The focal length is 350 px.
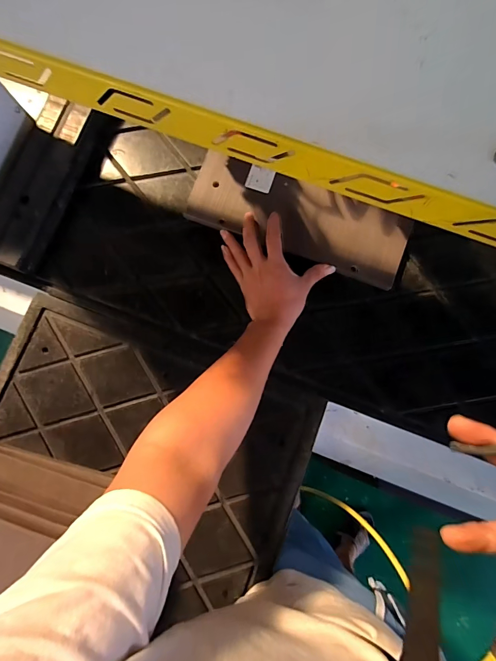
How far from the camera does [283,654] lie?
303mm

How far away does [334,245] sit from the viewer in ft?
1.84

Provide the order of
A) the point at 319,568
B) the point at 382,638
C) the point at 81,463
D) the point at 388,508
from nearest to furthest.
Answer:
the point at 382,638, the point at 81,463, the point at 319,568, the point at 388,508

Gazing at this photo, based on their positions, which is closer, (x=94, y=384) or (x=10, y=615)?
(x=10, y=615)

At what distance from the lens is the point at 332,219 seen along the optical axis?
558mm

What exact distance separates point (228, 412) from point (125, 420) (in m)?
0.24

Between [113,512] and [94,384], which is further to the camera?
[94,384]

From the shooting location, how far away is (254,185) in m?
0.57

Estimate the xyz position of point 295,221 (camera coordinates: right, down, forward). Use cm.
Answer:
(7.6, -17.5, 56.4)

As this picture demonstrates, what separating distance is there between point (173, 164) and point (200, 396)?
16.85 inches

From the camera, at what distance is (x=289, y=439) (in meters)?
0.54

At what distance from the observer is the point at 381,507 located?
4.318 ft

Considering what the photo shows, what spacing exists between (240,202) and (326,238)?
0.490ft

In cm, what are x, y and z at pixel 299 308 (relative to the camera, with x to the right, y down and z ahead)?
(7.8, -3.3, 53.0)

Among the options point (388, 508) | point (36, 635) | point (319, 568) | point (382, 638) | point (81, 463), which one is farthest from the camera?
point (388, 508)

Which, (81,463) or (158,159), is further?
(158,159)

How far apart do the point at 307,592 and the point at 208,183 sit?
2.010 ft

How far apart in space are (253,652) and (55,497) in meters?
0.32

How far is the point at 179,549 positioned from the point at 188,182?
0.53 meters

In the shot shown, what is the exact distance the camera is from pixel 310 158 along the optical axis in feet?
1.03

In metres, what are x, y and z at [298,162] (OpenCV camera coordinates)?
(0.047, -0.154, 0.323)

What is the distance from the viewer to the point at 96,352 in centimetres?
55.8

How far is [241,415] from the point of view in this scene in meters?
0.40
